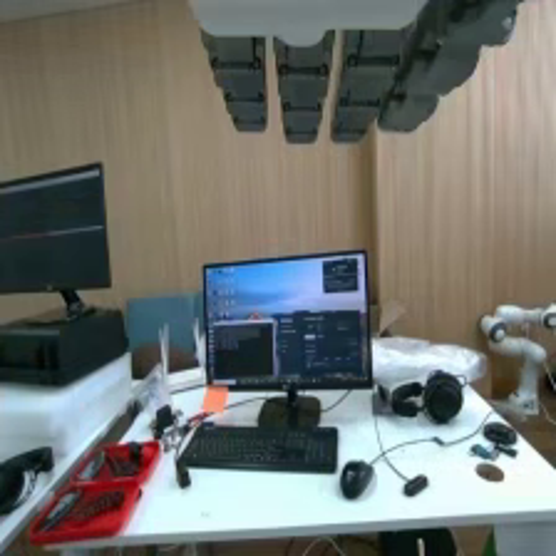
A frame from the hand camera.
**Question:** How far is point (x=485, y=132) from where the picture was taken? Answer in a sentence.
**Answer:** The z-distance from the camera to point (x=485, y=132) is 245.0 centimetres.

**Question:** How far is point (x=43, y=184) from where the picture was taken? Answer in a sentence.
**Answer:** The z-distance from the camera to point (x=43, y=184) is 122.9 centimetres.

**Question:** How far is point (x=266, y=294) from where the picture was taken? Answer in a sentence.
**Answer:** The z-distance from the camera to point (x=266, y=294) is 110.7 centimetres.

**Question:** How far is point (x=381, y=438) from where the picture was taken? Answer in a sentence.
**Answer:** The z-distance from the camera to point (x=381, y=438) is 97.1 centimetres.

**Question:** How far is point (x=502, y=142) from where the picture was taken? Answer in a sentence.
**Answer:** The z-distance from the camera to point (x=502, y=142) is 246.7 centimetres.

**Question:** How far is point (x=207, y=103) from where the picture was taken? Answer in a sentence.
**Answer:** The z-distance from the camera to point (x=207, y=103) is 272.7 centimetres.

